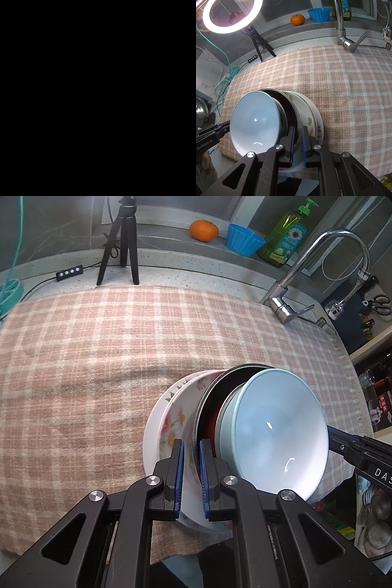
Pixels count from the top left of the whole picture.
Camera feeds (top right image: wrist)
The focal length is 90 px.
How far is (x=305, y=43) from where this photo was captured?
0.406 m

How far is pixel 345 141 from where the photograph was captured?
0.166 metres

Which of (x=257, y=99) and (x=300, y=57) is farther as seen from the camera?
(x=300, y=57)

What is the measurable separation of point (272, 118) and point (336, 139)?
150 millimetres

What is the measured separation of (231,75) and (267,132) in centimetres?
58.7

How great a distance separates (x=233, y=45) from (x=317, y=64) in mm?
544

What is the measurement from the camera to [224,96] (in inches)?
19.12

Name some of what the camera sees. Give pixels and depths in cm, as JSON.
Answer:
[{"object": "glossy pale blue ceramic bowl", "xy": [255, 120], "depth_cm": 13.3}, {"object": "black tripod", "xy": [254, 42], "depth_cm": 36.3}]

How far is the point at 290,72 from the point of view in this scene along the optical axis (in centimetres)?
30.1

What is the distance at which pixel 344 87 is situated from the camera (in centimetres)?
21.8

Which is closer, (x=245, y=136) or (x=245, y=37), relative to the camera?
(x=245, y=136)

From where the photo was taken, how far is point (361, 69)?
0.221 meters

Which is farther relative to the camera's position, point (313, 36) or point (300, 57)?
point (313, 36)

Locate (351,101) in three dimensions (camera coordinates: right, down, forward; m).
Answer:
(0.142, 0.007, 0.198)

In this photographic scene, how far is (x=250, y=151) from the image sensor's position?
0.373ft

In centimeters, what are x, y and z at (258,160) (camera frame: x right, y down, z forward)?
(-3.1, 5.2, 6.2)

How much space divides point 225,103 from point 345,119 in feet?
1.673

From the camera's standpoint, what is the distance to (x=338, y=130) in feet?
0.602
